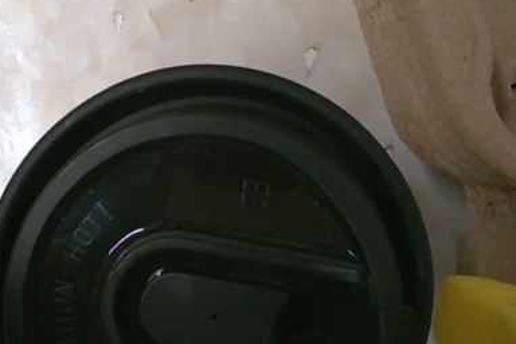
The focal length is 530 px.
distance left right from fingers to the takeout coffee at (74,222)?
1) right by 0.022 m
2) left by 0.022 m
2) left by 0.022 m
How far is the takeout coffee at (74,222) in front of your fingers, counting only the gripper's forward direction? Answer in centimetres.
0.8 cm.
